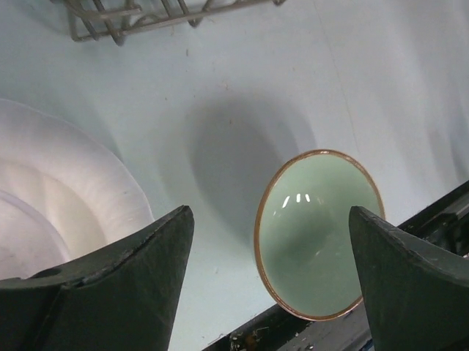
Would the test x > width / 2 evaluate to true for the white plate at (29, 155)?
No.
After exchanging the two side halves of this picture, would the left half contain the pale green bowl at (321, 184)?
Yes.
Starting from the centre of the picture, which direction leads toward the pale green bowl at (321, 184), left or right?
Right.
